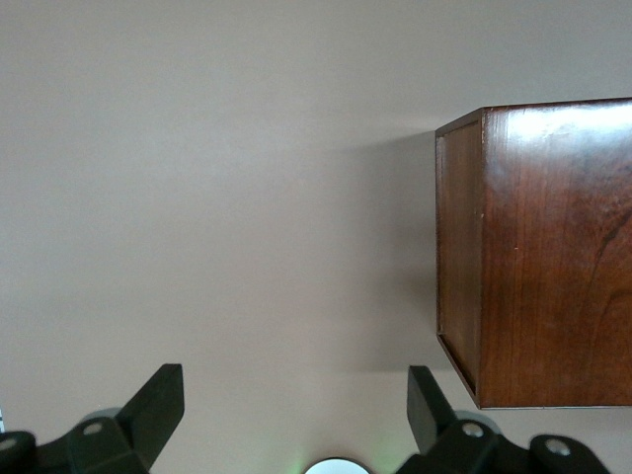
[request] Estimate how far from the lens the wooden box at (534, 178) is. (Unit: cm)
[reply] 40.2 cm
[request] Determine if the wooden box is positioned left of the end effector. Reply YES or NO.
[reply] NO
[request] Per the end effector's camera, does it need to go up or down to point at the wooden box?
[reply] up
